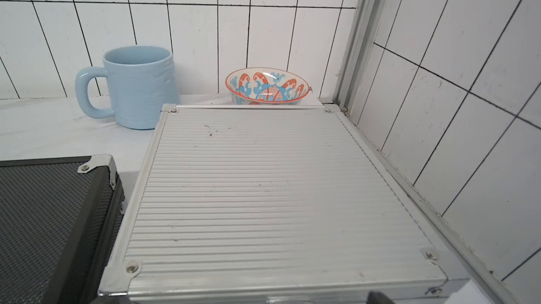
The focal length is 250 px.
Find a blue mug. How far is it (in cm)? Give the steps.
Position in the image: (138, 69)
Edges: (77, 96), (175, 83)
Span in pixels = √((175 - 77)² + (96 - 83)²) = 99 px
Physical span ≈ 12.6 cm
Depth = focal length · physical span / span in pixels = 250 · 12.6 / 99 = 31.8 cm
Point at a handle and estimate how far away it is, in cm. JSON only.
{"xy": [88, 73], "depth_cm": 31.9}
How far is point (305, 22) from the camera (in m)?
0.429
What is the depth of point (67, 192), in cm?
17.9
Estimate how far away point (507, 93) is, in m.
0.245
